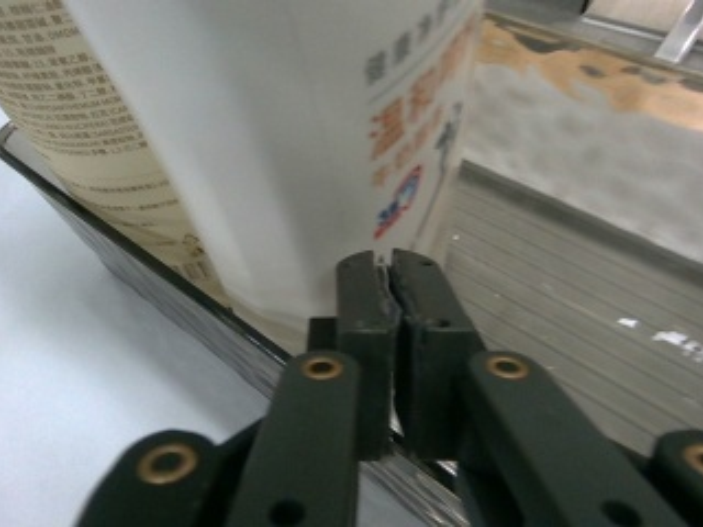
What's the distance to point (150, 181) from the camera position?

12.9 cm.

The white printed bottle seen at (240, 141) vs the tray wall seen at (113, 236), which is nearer the lens?

The white printed bottle.

What's the depth of point (686, 172) in this frame?

17.8 cm.

Give me the direct distance from point (614, 337) to the tray wall seen at (113, 236).

18.1 cm.

Estimate the distance from the camera to point (614, 337).

18.6 cm.

How much distance lies between point (581, 385) and point (644, 268), point to point?

6.2 cm.

What's the camera's distance to point (80, 66)?

10.0 cm.

What's the camera's distance to point (581, 385)?

17.6 cm.

